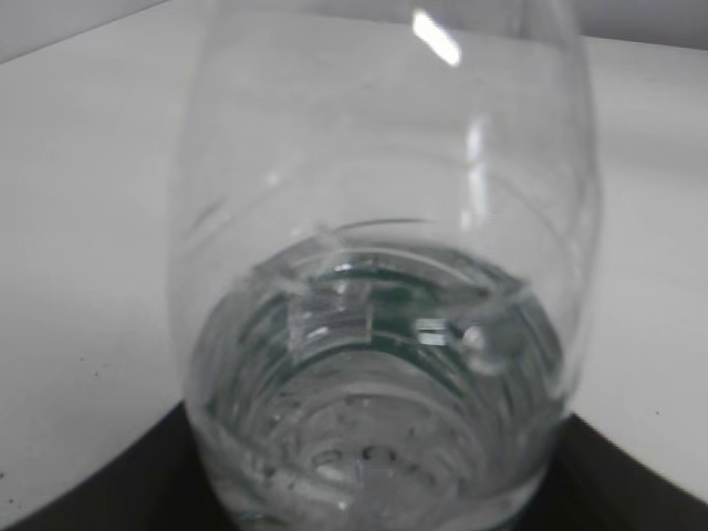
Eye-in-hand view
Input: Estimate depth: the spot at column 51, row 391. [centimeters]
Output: 16.4 cm.
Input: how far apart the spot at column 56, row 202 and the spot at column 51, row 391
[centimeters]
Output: 11.5 cm.
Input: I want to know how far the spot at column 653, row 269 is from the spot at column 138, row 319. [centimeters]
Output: 20.3 cm.
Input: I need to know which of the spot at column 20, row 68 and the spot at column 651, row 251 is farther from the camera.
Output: The spot at column 20, row 68.
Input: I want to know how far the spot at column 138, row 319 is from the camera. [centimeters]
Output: 19.3 cm.
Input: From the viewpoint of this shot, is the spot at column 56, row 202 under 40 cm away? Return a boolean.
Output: True
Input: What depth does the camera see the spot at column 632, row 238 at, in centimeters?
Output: 24.5 cm.
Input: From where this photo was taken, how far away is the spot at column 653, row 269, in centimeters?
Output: 22.7 cm.
